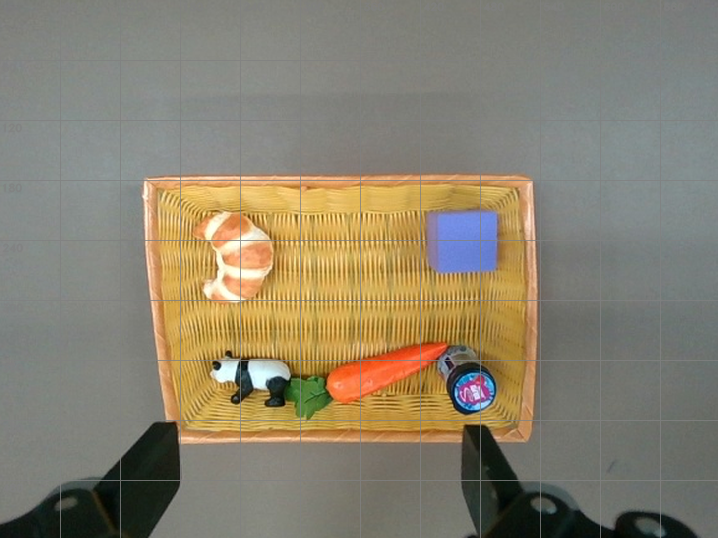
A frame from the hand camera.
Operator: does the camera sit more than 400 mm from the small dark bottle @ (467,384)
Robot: yes
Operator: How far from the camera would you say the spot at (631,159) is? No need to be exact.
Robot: About 552 mm.
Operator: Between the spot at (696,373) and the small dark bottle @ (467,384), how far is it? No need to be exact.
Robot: Straight line: 316 mm.
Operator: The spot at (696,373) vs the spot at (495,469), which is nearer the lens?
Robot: That would be the spot at (495,469).
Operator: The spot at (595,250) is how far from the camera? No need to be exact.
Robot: I'd estimate 564 mm.
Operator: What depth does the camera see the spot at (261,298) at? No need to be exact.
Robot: 554 mm or so.
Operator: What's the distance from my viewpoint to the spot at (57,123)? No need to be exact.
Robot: It's 531 mm away.
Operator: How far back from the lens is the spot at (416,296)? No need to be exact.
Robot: Somewhere near 559 mm.
